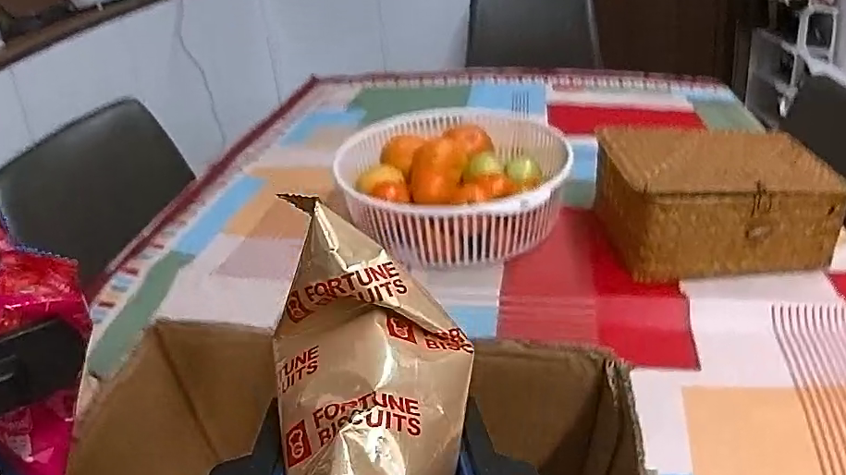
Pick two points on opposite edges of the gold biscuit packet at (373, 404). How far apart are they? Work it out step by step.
True size: about 3.5 cm
Edge pixels: (278, 399), (464, 410)
Size in pixels = sqrt((464 - 278)^2 + (410 - 399)^2) = 186 px
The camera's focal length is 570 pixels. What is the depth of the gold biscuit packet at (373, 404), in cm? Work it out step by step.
Depth = focal length * true size / size in pixels = 570 * 3.5 / 186 = 10.7 cm
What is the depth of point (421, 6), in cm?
180.3
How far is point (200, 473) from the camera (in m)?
0.32
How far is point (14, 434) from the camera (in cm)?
12.2
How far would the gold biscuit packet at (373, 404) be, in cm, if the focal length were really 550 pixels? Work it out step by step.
Depth = focal length * true size / size in pixels = 550 * 3.5 / 186 = 10.3 cm
